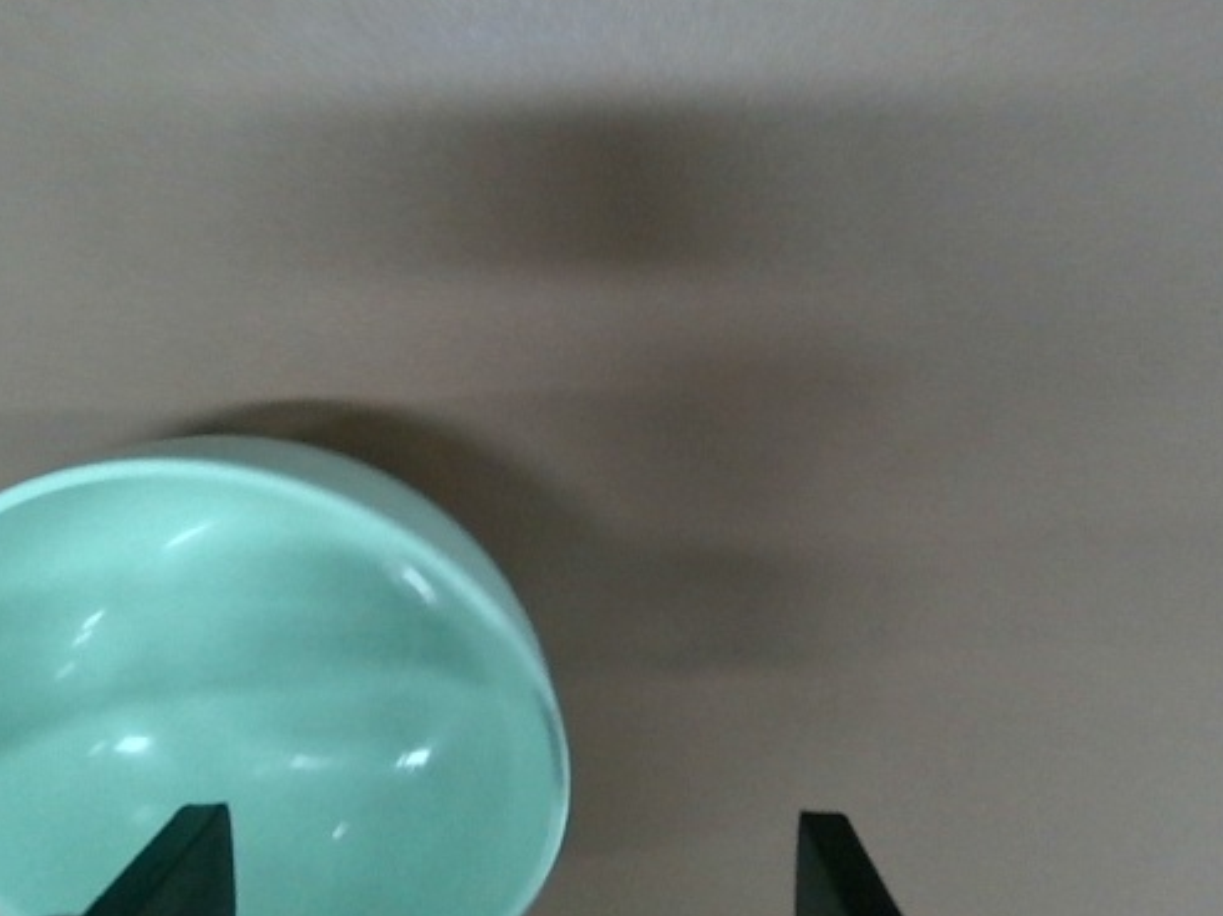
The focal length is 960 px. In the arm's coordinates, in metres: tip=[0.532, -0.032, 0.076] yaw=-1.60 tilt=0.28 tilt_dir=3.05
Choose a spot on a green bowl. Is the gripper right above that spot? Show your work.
Green bowl: at (241, 621)
Spot straight below the gripper: (534, 710)
Error right in the image ≈ -0.070 m
Error up in the image ≈ 0.004 m
Image right, in the arm's axes = (cos(yaw), sin(yaw)) = (cos(-1.60), sin(-1.60)) = (-0.029, -1.000)
Image up, in the arm's axes = (-sin(yaw), cos(yaw)) = (1.000, -0.029)
Move = error right * image right + error up * image up = -0.070 * (-0.029, -1.000) + 0.004 * (1.000, -0.029) = (0.006, 0.070) m
Goal = tip + move = (0.532, -0.032) + (0.006, 0.070) = (0.538, 0.038) m
Length of the move = sqrt(0.006^2 + 0.070^2) = 0.070 m
Lined up (within 0.02 m)? 0.070 >= 0.02, so no
